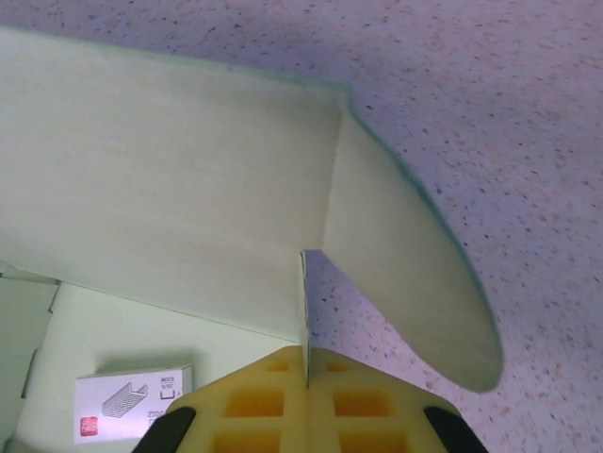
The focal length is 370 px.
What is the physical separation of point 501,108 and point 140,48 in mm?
251

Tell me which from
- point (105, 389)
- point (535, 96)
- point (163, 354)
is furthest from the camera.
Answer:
point (535, 96)

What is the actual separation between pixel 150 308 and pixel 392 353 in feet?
0.457

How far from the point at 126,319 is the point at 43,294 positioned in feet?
0.155

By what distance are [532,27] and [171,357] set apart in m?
0.329

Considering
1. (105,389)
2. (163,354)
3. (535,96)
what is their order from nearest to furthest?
1. (105,389)
2. (163,354)
3. (535,96)

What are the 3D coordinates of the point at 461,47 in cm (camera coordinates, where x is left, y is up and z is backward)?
(-11.2, 12.9, -25.9)

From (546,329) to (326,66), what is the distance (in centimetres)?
21.6

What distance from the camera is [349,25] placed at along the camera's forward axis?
0.859 feet

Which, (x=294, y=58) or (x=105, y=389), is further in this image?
(x=294, y=58)

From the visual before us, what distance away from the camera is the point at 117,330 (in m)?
0.204

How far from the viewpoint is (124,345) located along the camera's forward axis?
0.202 m

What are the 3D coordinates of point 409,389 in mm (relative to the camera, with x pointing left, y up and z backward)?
(-20, -30, -70)

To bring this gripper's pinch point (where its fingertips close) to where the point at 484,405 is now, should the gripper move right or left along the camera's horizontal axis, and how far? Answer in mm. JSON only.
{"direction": "right", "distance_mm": 100}

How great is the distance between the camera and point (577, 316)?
21.6 centimetres

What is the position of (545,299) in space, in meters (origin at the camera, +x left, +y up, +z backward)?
(-0.145, -0.041, -0.218)

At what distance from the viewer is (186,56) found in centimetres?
25.2

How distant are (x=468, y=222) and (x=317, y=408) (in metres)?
0.196

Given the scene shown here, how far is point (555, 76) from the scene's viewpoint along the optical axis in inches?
10.06

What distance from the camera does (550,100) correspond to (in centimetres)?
25.1

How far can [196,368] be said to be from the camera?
0.653 feet

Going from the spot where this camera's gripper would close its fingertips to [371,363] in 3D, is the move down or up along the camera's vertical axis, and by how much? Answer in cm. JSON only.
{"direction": "down", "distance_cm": 4.0}

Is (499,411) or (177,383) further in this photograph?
(499,411)

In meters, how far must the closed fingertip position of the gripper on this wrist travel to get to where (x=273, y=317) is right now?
0.092

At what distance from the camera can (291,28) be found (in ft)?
0.852

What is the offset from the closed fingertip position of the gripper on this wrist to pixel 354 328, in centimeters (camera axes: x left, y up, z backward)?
(-2.8, -2.2, -11.8)
